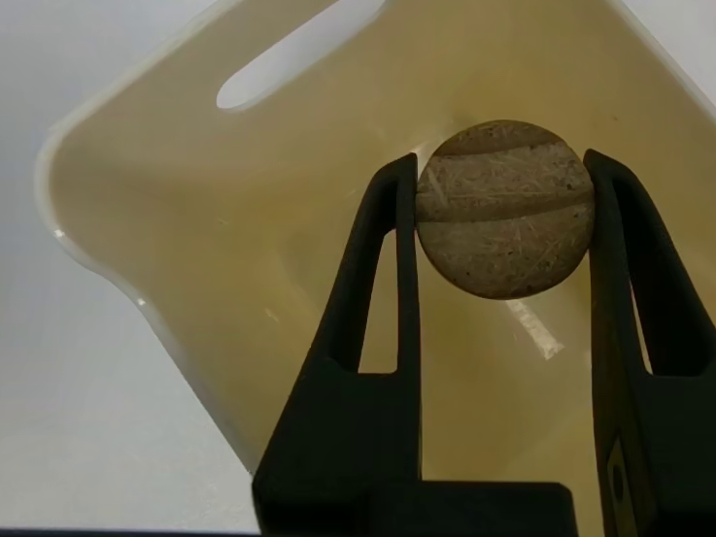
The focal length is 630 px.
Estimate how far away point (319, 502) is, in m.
0.064
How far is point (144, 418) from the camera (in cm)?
20.3
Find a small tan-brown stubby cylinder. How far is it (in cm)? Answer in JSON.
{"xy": [506, 191], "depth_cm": 10.9}
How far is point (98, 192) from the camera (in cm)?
10.5
